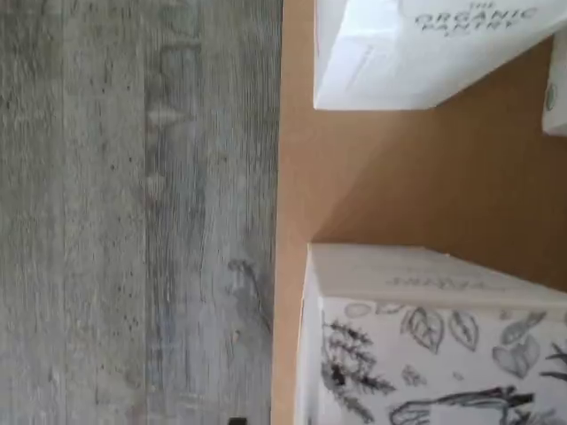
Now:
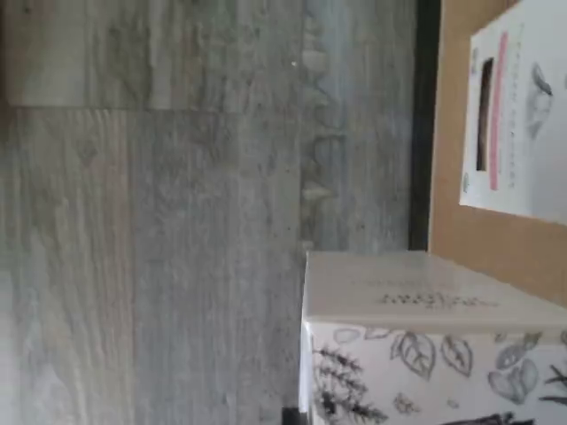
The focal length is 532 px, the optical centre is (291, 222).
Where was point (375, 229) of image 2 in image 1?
[240, 162]
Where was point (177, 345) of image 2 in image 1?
out of view
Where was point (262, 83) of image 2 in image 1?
out of view
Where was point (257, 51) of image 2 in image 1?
out of view
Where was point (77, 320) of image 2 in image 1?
out of view
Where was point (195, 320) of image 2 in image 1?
[12, 273]
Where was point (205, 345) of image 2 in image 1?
[26, 306]
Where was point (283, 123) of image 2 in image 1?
[121, 26]
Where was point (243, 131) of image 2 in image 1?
[70, 36]
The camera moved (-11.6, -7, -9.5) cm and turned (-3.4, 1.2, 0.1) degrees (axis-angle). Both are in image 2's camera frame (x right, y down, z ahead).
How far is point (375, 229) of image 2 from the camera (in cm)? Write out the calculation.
In image 1: (240, 162)
Lens distortion: small
With the camera's turn undone = (240, 162) rotated by (3.4, -1.2, -0.1) degrees = (228, 130)
Parallax in x = 228 − 375 = -147 px
Pixels from centre = 228 − 291 = -63 px
Depth = (focal length × move right − pixels from centre × move ahead) ÷ parallax = (532 × (-11.6) − (-63) × (-9.5)) ÷ (-147) = (-6171.2 − 598.5) ÷ (-147) = -6769.7 ÷ (-147) = 46.1 cm
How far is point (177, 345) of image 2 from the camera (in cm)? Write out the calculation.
In image 1: out of view, so can't triangulate
Depth by eye ≈ 46.2 cm
